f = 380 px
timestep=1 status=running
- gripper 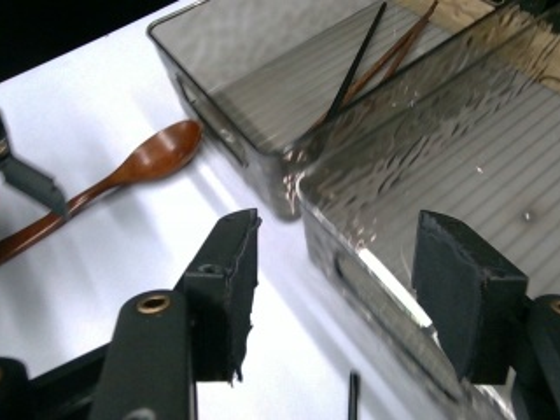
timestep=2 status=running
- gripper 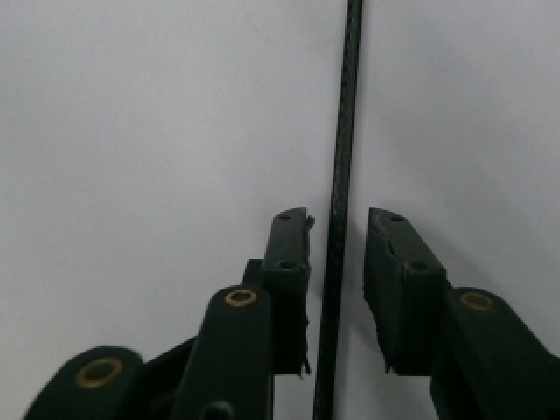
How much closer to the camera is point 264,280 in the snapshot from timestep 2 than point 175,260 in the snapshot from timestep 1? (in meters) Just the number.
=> 0.187
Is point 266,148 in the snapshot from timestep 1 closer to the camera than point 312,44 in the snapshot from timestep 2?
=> no
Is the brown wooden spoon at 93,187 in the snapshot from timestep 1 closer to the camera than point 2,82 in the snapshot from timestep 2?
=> no
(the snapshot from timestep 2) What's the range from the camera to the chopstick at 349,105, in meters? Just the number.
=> 0.118
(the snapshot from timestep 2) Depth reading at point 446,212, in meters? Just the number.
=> 0.113
